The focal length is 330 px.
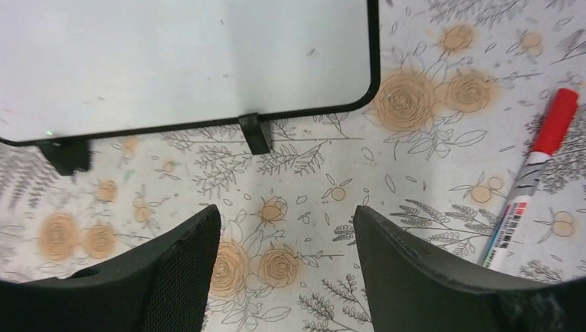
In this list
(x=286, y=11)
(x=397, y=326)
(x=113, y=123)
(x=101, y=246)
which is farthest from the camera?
(x=101, y=246)

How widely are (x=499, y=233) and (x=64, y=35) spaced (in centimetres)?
27.6

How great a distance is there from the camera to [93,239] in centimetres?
25.9

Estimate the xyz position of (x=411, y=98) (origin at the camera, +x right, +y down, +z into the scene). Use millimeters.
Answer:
(80, -45, 227)

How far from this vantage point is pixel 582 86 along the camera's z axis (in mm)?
206

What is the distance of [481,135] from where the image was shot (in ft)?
0.70

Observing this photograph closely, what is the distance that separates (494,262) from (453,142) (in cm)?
7.7

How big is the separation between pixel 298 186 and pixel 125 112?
0.419 ft

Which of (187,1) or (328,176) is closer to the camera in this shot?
(187,1)

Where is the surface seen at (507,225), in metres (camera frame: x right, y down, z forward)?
(0.125, 0.035, 0.194)

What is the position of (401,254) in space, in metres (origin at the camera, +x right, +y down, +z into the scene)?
(0.030, 0.025, 0.092)

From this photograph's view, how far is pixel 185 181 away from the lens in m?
0.25

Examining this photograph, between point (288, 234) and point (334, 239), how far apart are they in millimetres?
32

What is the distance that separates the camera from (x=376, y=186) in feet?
0.73

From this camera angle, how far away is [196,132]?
25.6 centimetres

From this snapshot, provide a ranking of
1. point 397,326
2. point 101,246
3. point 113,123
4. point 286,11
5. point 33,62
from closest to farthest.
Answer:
point 397,326
point 286,11
point 33,62
point 113,123
point 101,246

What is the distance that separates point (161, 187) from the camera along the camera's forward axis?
0.834 feet

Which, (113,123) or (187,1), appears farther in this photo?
(113,123)

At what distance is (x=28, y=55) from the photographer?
7.82 inches

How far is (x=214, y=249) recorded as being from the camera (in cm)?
13.8

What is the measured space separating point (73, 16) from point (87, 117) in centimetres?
7.5

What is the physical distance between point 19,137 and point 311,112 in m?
0.23

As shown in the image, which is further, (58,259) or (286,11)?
(58,259)
